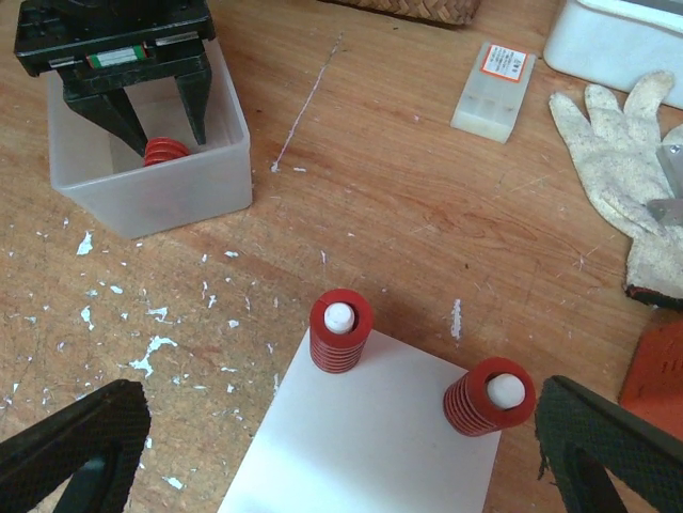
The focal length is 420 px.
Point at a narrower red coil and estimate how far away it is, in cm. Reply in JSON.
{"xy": [471, 412], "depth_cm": 18.8}
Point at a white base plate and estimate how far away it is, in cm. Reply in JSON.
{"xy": [361, 440], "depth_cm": 21.7}
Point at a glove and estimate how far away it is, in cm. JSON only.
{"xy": [613, 149], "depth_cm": 33.2}
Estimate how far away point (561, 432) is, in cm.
8.5
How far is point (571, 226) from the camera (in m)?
0.30
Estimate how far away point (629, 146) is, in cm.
33.2
